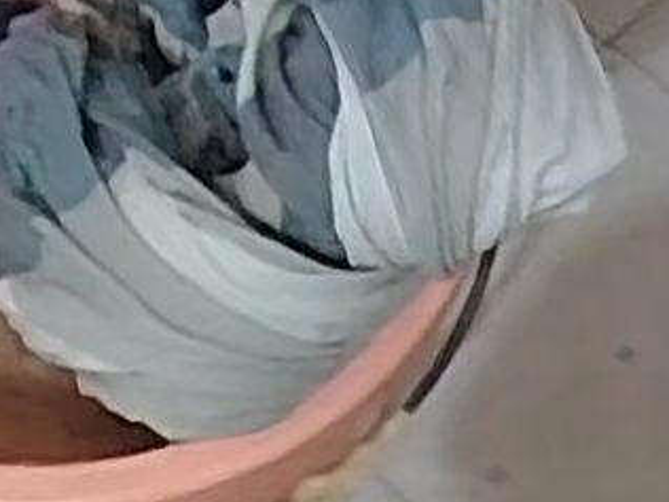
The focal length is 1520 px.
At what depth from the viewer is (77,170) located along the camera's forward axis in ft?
1.69

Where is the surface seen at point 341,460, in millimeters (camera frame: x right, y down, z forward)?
(3, 90, 651)

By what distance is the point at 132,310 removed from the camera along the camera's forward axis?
48.9 centimetres

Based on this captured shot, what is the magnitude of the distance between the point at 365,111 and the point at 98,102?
132 millimetres

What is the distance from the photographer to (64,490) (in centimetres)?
50.0

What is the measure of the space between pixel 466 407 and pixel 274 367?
0.36 meters

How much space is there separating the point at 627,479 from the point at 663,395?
53 mm

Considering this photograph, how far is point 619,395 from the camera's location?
2.769 ft

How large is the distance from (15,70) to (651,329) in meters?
0.42

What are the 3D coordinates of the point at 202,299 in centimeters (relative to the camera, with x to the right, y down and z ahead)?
(-4.1, 1.5, 47.5)

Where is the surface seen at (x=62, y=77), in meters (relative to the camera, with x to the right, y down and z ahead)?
(-0.099, -0.063, 0.555)

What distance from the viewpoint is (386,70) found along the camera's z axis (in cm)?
45.0

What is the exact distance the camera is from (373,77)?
1.476ft

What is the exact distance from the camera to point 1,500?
501mm

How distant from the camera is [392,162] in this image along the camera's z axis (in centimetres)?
45.0

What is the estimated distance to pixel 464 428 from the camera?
0.83m
